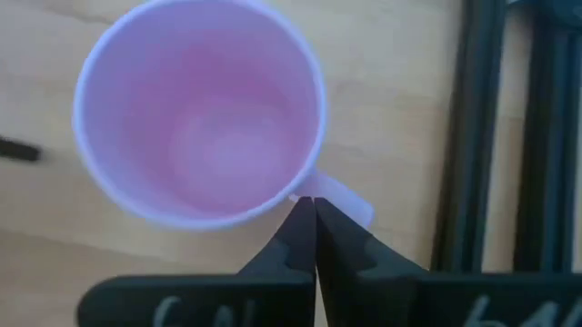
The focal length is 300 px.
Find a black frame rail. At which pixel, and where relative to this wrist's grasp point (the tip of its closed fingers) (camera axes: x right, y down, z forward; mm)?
(473, 136), offset (113, -37, 92)

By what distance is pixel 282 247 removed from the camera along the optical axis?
6.7 cm

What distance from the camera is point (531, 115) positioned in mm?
212

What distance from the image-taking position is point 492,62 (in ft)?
0.68

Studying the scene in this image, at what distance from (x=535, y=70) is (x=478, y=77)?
0.05 m

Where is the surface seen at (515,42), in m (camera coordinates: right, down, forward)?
(0.172, -0.095, 0.227)

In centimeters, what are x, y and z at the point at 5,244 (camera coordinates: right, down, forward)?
(-18.1, 5.1, 18.4)

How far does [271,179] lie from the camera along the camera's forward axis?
0.18m

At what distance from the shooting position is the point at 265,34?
119 millimetres

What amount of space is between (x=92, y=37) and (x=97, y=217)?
0.430 ft

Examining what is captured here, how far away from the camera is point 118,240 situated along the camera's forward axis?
0.621ft

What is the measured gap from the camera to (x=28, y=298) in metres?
0.18

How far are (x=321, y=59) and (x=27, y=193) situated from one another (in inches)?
8.66

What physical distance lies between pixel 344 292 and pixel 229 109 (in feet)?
0.47

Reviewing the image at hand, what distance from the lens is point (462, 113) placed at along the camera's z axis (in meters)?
0.21

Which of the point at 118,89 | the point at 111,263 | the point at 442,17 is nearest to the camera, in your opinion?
the point at 118,89

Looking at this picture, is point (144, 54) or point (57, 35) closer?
point (144, 54)
